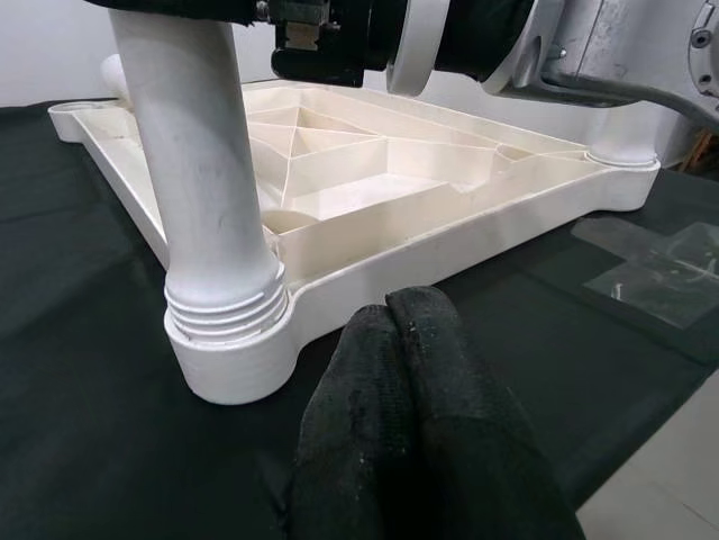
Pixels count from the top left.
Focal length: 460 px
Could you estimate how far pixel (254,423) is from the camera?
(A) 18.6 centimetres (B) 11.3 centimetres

(A) 18.6 centimetres

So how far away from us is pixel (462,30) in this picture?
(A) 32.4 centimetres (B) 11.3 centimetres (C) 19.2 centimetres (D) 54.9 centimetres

(B) 11.3 centimetres

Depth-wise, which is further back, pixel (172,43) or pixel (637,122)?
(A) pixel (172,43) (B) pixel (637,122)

(B) pixel (637,122)

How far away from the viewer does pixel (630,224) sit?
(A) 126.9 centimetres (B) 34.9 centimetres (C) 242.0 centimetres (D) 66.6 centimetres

(B) 34.9 centimetres

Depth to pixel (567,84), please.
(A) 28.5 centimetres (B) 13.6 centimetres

(B) 13.6 centimetres

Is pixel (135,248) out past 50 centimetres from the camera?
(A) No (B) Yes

(A) No

